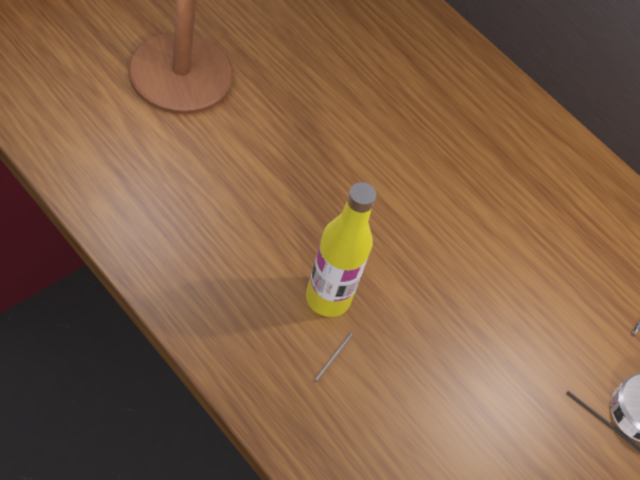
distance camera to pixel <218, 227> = 4.5 feet
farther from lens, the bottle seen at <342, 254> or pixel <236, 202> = Pixel <236, 202>
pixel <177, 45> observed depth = 4.7 feet
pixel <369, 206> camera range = 3.8 feet
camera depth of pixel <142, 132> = 4.7 feet
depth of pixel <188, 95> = 4.8 feet
